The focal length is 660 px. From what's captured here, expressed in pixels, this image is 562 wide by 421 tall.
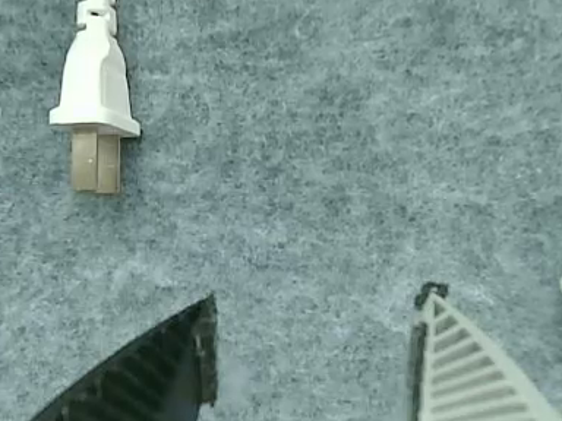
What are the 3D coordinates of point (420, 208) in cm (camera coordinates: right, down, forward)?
(3.5, -0.1, 16.7)

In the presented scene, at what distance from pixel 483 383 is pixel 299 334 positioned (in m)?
0.072

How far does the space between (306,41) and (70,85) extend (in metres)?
0.057

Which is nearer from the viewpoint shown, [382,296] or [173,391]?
[173,391]

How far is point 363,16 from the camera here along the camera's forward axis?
0.532 feet

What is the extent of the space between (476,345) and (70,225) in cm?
10.5

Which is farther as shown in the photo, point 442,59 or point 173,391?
point 442,59

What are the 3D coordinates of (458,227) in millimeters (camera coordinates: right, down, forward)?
(44, 4, 168)

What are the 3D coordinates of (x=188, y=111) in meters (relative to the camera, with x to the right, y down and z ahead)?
(-0.024, -0.025, 0.166)

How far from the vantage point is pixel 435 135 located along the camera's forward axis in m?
0.165

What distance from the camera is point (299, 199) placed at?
168 mm

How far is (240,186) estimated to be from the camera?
168 millimetres

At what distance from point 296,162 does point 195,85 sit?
0.032 meters

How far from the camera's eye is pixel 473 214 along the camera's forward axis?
167 millimetres

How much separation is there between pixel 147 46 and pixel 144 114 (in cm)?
1.7

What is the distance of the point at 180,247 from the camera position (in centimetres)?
17.0

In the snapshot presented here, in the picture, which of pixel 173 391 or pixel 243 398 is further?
pixel 243 398

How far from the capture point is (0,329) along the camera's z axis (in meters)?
0.173

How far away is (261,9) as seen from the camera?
0.534ft

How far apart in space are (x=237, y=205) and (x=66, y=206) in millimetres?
45

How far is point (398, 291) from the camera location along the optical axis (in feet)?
0.558
